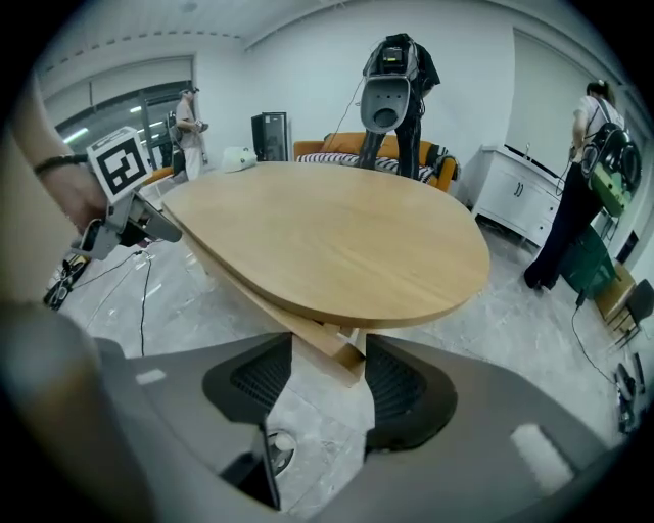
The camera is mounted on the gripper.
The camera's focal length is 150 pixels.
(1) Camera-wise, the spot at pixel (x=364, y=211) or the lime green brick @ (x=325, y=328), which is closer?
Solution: Not in the image.
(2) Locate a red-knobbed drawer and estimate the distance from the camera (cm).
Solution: Not in view.
(3) Where along the depth axis is the spot at pixel (x=212, y=306), counting from the camera?
Solution: 55.8cm.
(4) Would you say the spot at pixel (x=272, y=229) or the spot at pixel (x=254, y=132) is farther from the camera?
Solution: The spot at pixel (x=254, y=132).
(5) Give me the range from the camera to the drawer @ (x=330, y=345).
Solution: 8.7cm.
